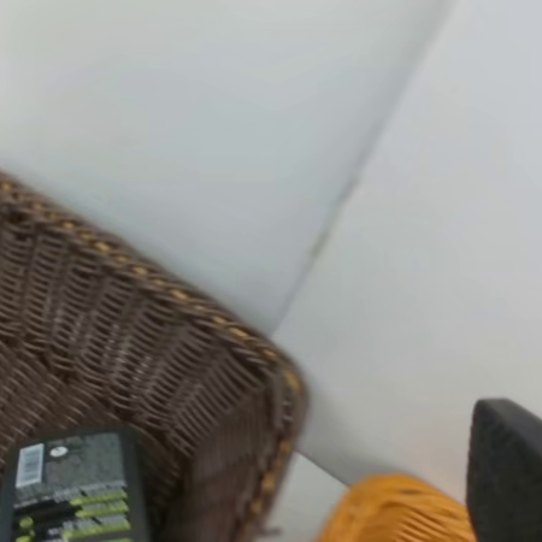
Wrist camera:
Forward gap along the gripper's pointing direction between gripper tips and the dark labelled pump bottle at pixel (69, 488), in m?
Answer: ~0.175 m
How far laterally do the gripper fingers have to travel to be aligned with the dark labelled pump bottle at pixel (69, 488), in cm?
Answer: 6.3 cm to the left
